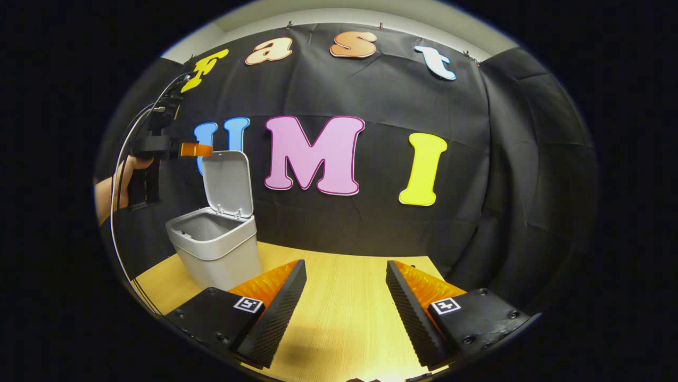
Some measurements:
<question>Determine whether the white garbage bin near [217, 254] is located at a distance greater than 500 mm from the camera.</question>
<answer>no</answer>
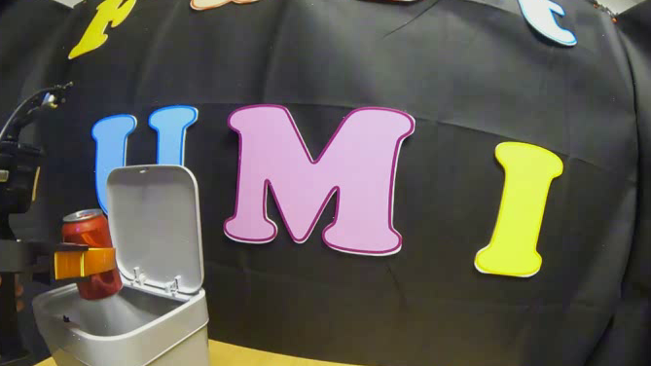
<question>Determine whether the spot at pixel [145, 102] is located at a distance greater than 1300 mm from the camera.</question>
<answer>no</answer>
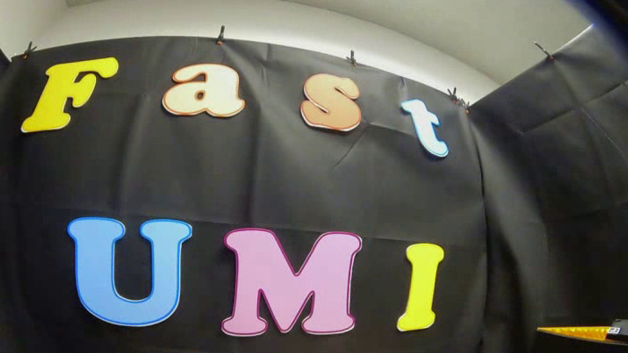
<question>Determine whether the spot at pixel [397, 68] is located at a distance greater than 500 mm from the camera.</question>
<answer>yes</answer>
